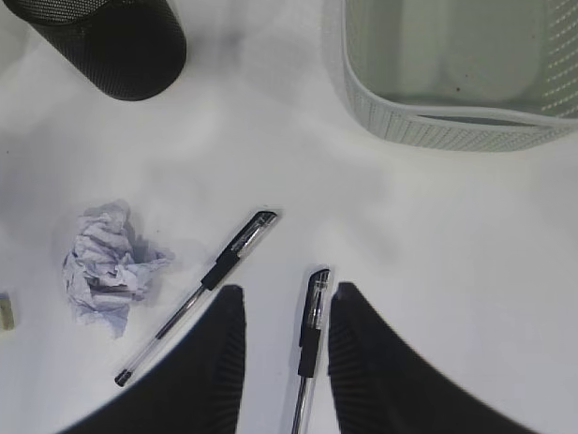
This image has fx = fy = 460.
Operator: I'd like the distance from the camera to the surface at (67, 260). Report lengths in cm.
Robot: 29.5 cm
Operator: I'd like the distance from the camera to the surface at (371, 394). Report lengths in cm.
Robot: 7.6 cm
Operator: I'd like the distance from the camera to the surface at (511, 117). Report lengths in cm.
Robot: 22.4 cm
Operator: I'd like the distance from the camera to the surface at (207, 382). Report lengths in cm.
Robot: 7.5 cm
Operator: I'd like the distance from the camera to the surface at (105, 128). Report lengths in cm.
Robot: 34.5 cm
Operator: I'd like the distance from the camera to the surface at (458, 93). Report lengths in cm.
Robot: 32.3 cm
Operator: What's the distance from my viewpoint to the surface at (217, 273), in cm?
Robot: 31.0 cm
